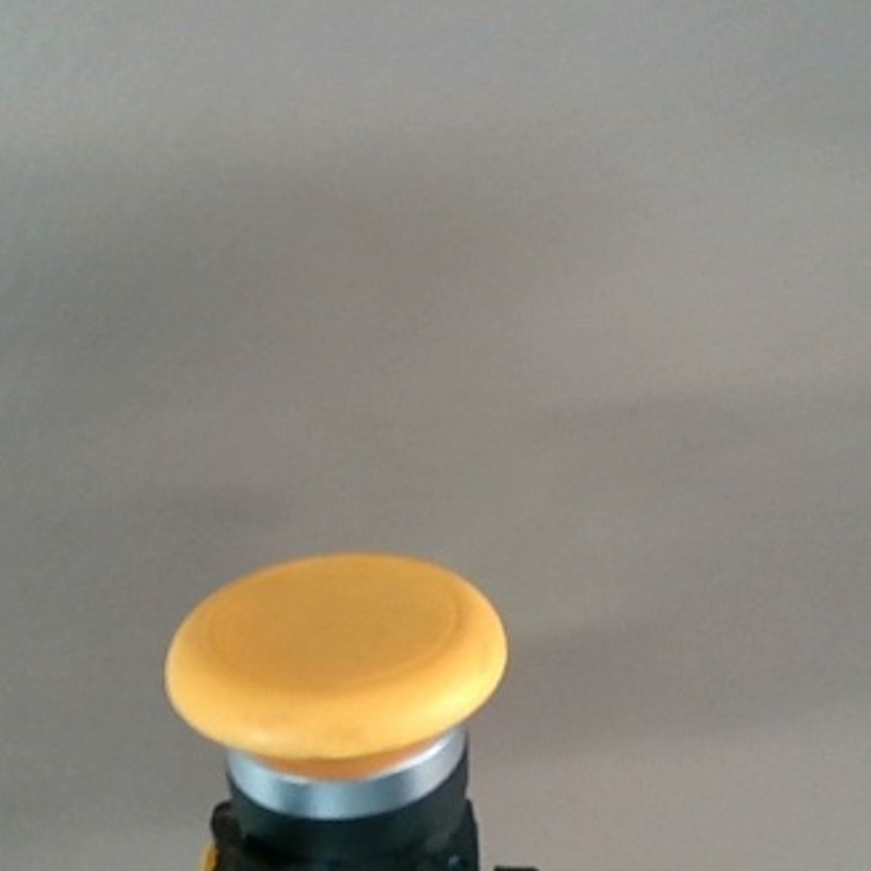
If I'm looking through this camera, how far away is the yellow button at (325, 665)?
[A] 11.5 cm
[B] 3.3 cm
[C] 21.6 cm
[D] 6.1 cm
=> A
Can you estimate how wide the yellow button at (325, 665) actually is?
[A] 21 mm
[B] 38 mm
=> B
